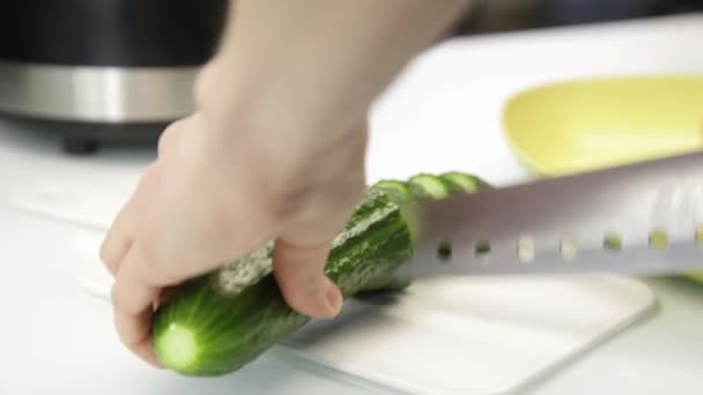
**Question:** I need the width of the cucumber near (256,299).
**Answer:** It's about 1.6 inches across.

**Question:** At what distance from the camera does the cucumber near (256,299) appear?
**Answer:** Roughly 26.3 inches from the viewpoint.

